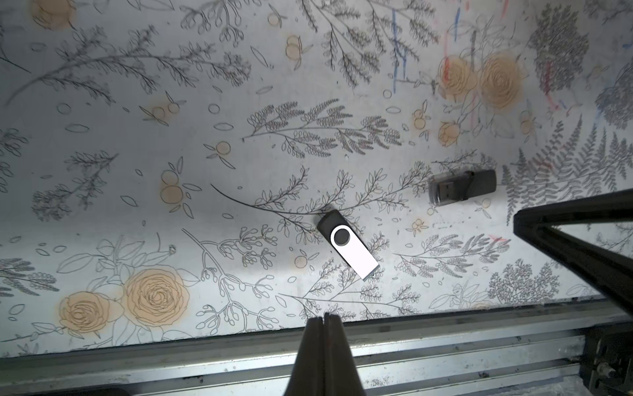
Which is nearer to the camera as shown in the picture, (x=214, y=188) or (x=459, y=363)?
(x=214, y=188)

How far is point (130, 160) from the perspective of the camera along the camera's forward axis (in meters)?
0.132

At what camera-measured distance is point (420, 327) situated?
0.190 meters

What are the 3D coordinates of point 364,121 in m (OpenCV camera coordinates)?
(0.033, -0.050, 0.157)

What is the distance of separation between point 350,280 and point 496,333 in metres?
0.155

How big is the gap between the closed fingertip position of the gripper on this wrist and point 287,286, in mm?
71

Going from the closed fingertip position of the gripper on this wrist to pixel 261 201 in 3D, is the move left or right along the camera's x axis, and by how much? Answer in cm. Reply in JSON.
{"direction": "left", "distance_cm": 3.8}

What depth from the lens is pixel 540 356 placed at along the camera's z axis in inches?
8.64

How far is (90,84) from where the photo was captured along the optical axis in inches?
4.89

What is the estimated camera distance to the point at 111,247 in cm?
13.6

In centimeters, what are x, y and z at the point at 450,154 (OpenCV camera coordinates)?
(10.3, -3.1, 17.3)

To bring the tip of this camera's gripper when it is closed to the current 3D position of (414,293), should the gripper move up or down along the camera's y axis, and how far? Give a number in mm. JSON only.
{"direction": "down", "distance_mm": 23}

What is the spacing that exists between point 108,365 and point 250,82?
0.194m

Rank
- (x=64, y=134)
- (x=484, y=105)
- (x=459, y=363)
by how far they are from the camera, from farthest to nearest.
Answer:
(x=459, y=363) > (x=484, y=105) > (x=64, y=134)

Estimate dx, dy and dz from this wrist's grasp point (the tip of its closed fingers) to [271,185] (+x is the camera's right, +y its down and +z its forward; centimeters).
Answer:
(-3.1, -5.8, 5.5)

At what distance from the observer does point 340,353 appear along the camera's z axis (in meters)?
0.070

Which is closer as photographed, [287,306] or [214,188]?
[214,188]

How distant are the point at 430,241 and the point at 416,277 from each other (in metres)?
0.030

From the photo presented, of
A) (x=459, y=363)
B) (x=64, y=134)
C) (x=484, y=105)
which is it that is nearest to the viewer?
(x=64, y=134)

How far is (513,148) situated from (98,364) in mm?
336

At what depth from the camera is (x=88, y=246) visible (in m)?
0.134

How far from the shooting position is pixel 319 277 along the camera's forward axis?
165mm

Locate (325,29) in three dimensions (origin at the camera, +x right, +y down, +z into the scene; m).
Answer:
(0.005, -0.102, 0.144)

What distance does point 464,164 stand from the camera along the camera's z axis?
17.6 cm

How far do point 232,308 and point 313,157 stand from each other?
4.49 inches

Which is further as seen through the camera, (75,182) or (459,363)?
(459,363)

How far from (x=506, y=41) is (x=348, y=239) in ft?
0.611
